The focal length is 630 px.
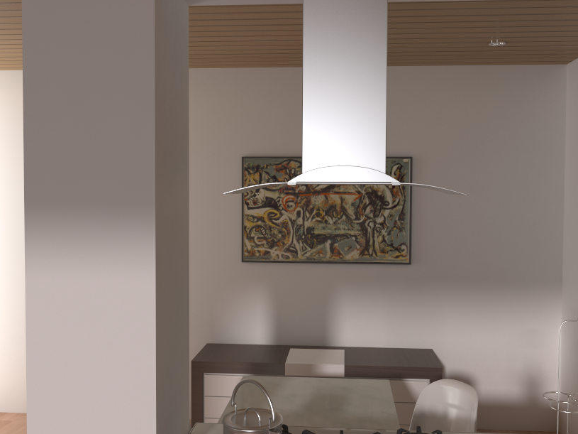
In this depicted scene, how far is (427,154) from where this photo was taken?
465 cm

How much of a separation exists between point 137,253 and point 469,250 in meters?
3.32

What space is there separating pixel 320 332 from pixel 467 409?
6.35 ft

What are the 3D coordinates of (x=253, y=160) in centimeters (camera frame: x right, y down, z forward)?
(-27, -43, 476)

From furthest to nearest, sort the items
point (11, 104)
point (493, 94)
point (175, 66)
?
point (11, 104) → point (493, 94) → point (175, 66)

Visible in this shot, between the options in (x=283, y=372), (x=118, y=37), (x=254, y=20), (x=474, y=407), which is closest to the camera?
(x=118, y=37)

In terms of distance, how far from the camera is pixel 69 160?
1.87 m

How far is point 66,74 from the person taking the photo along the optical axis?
1856 millimetres

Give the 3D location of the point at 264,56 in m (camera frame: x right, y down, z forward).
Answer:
(-0.17, -1.11, 4.34)

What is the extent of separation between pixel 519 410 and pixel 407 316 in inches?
42.5

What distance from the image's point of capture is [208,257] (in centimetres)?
484

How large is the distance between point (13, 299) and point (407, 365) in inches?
122

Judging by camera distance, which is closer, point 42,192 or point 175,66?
point 42,192

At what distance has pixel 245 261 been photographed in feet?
15.7

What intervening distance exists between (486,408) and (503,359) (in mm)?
391

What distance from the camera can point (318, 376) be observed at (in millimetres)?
4278

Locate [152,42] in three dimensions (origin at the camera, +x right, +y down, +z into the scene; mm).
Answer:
(-396, -505, 1829)

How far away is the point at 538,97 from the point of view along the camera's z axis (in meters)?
4.57

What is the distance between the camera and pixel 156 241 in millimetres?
1862

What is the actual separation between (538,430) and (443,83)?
2670mm

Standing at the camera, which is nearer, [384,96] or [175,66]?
[384,96]

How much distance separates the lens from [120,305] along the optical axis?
6.14 ft
